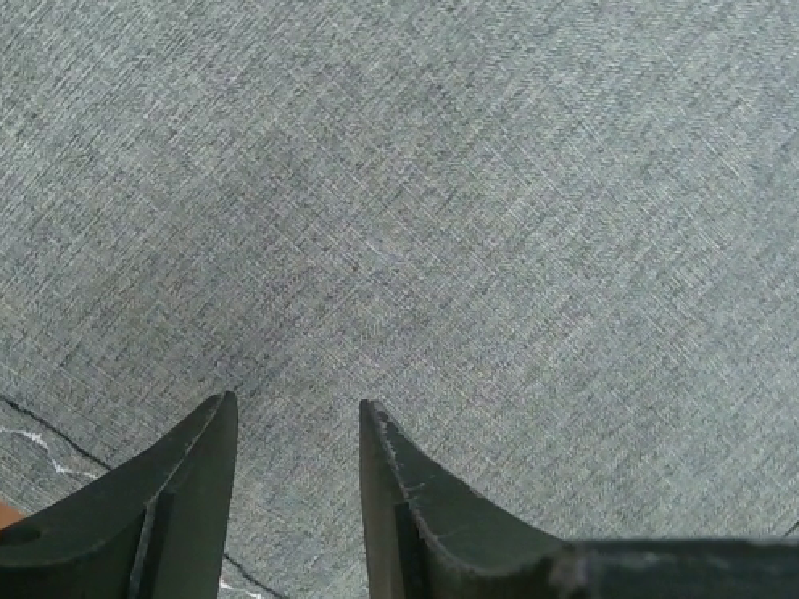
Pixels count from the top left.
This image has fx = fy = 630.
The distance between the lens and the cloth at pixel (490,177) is 0.191 meters.
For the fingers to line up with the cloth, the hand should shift 0.057 meters right.
